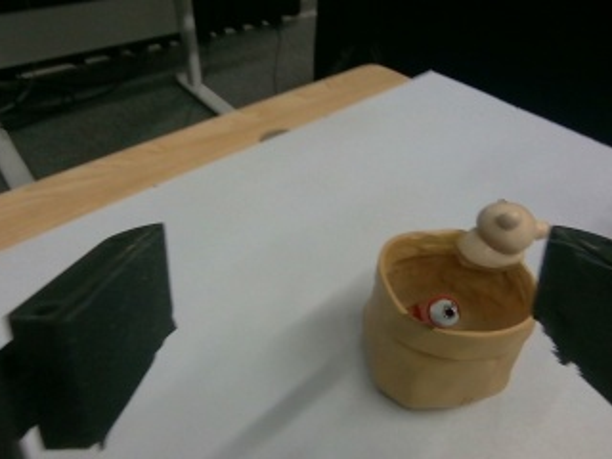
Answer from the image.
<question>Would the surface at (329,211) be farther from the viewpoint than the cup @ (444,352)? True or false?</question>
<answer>True.</answer>
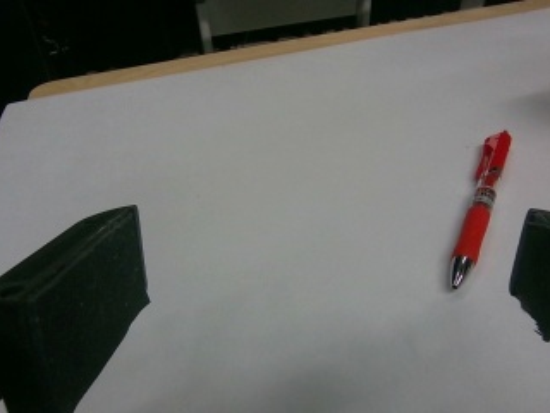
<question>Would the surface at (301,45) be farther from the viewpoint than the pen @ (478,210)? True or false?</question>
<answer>True.</answer>
